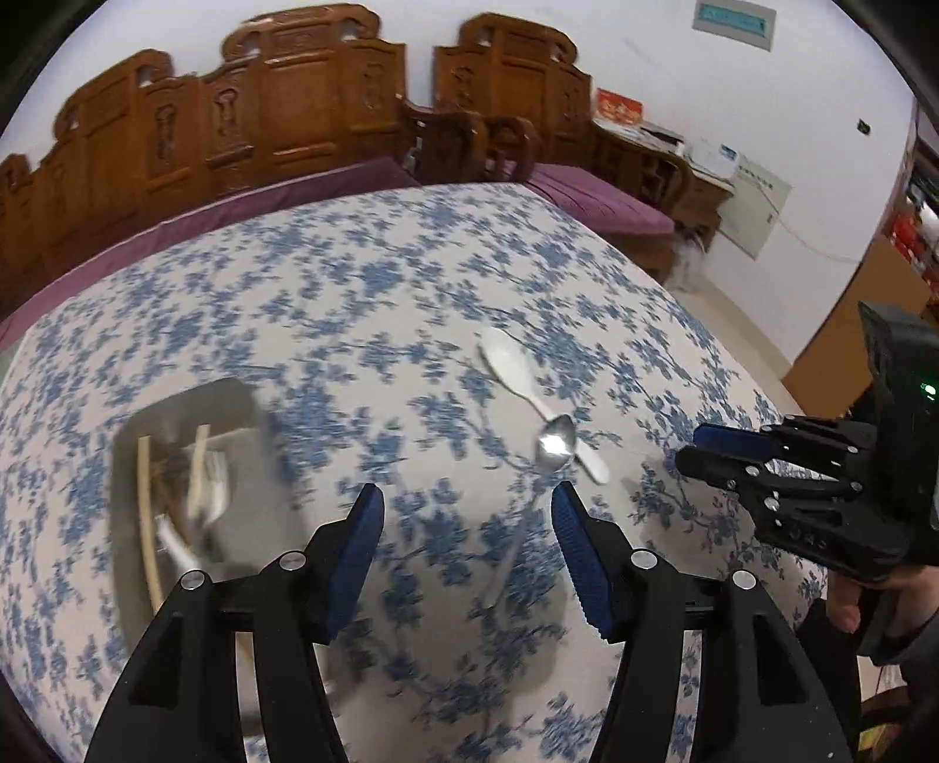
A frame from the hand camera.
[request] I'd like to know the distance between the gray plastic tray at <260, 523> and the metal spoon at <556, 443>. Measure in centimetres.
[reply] about 20.7 centimeters
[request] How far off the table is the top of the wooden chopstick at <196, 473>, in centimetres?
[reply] about 3.6 centimeters
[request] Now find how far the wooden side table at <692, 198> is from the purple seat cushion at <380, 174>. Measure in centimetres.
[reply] about 123.3 centimeters
